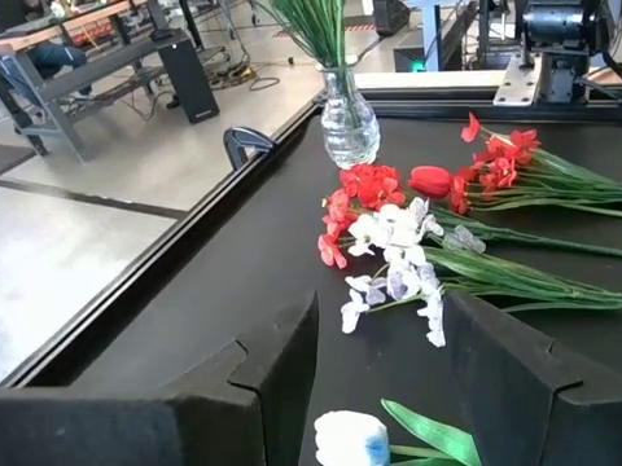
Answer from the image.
Of the red flower located at (x=429, y=181) and the white bloom located at (x=351, y=434), the one the claw is nearest to is the white bloom.
Distance from the fingertips to the red bloom located at (x=469, y=131): 388 mm.
